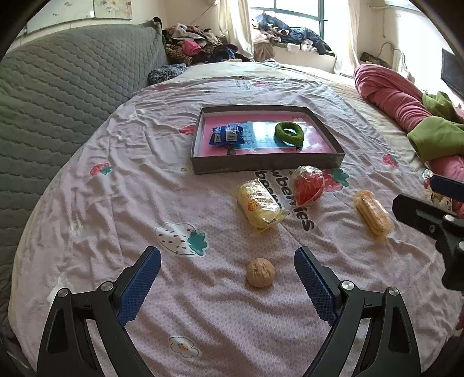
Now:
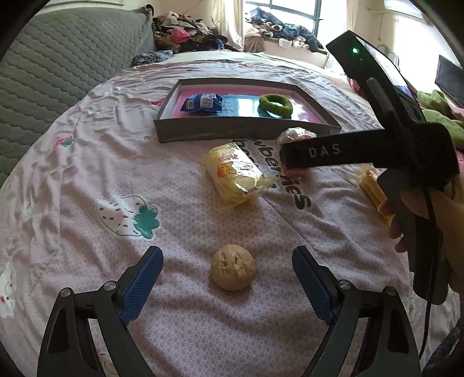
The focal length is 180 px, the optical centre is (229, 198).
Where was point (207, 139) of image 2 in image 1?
[234, 171]
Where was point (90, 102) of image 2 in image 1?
[117, 125]
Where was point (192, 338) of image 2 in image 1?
[236, 318]
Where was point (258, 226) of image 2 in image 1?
[277, 244]
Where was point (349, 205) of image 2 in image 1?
[344, 224]
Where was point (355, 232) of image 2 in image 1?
[347, 245]
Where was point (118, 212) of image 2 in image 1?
[176, 237]
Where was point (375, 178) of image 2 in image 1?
[367, 201]
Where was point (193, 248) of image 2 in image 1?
[233, 260]
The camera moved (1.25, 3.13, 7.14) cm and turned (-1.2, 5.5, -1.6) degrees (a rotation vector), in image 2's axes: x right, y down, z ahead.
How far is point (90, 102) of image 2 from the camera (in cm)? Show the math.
In image 1: (117, 125)
Lens distortion: too large to triangulate
Estimated depth ≈ 36.7 cm
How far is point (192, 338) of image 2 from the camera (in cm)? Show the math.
In image 1: (236, 318)
Lens distortion: too large to triangulate
Estimated depth ≈ 8.9 cm
